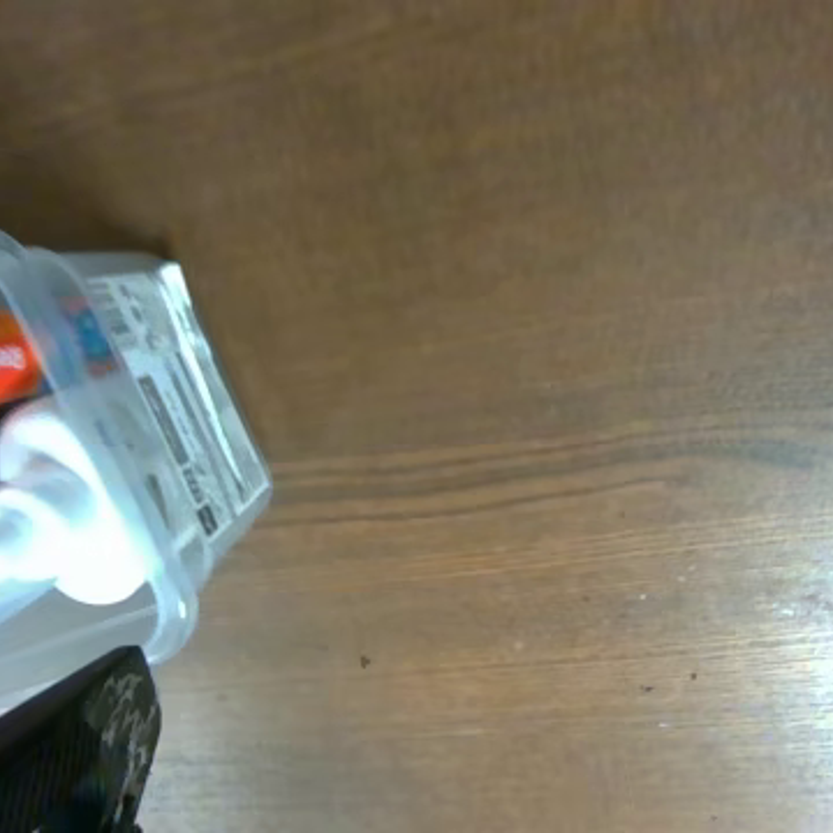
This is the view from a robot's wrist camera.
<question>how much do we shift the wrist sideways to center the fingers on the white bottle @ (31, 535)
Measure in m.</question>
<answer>left: 0.112 metres</answer>
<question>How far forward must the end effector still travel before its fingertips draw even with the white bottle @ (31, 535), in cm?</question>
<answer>approximately 8.7 centimetres</answer>
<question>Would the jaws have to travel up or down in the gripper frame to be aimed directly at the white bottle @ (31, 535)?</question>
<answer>down</answer>
